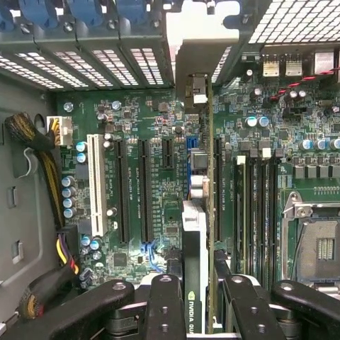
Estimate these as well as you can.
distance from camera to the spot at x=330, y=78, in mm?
211 mm or so.
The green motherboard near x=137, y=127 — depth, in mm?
The camera is 243 mm from the green motherboard near x=137, y=127.
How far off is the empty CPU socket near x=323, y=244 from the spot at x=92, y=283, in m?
Best guess: 0.21 m.
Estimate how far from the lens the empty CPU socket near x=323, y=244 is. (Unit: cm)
Estimated at 24 cm.
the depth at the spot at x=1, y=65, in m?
Its depth is about 0.17 m.
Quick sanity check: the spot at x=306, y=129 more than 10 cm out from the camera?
yes
